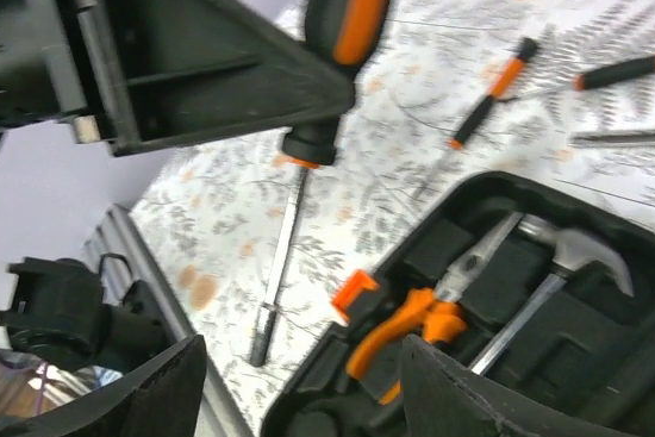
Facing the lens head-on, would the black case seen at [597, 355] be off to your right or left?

Left.

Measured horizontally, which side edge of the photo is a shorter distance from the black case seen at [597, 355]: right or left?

Right.

